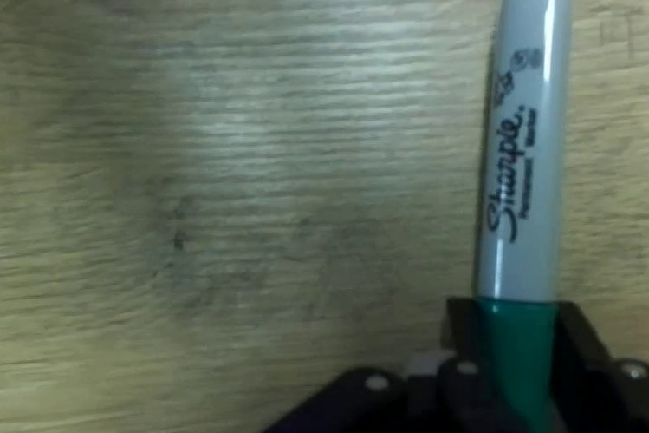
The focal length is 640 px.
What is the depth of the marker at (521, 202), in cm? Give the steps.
True size ~ 2.0 cm
Endpoints: (481, 200), (560, 205)
Apparent size = sqrt((560 - 481)**2 + (205 - 200)**2) = 79 px
Depth = focal length * true size / apparent size = 640 * 2.0 / 79 = 16.2 cm
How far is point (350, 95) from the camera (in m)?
0.185
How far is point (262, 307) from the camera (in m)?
0.186
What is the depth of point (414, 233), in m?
0.187
